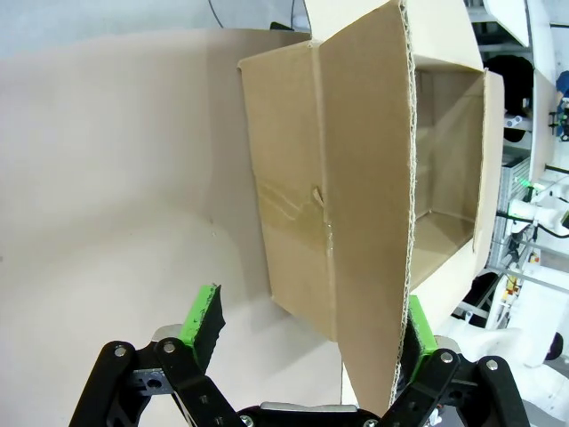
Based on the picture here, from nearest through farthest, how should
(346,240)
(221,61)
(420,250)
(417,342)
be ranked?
(417,342)
(346,240)
(221,61)
(420,250)

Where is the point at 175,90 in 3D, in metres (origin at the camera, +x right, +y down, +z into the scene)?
(-0.098, -0.119, 0.244)

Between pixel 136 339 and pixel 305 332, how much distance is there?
0.22 m

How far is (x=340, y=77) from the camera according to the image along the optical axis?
0.14 m

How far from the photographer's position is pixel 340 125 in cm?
15.5

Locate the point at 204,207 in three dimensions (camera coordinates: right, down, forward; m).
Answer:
(-0.079, -0.020, 0.283)

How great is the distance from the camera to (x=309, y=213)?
0.738ft

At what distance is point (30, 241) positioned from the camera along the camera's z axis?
0.19m

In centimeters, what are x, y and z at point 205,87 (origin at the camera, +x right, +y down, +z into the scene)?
(-7.6, -12.7, 26.1)

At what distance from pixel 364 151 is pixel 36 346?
0.28 meters

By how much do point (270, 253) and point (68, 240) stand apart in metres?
0.19

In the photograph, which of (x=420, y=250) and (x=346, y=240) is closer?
(x=346, y=240)

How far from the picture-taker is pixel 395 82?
0.324ft

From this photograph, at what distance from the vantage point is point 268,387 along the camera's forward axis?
37.5 centimetres

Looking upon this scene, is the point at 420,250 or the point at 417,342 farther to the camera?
the point at 420,250

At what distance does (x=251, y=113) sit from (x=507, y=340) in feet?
3.13

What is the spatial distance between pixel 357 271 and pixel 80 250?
20.7 cm

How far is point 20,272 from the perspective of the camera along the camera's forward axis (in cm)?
18.2

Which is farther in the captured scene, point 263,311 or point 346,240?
point 263,311

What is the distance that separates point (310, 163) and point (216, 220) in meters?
0.12

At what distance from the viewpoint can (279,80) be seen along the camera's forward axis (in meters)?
0.21

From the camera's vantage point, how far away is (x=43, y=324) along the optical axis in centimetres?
19.7

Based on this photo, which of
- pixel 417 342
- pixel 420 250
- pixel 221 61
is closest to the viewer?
pixel 417 342
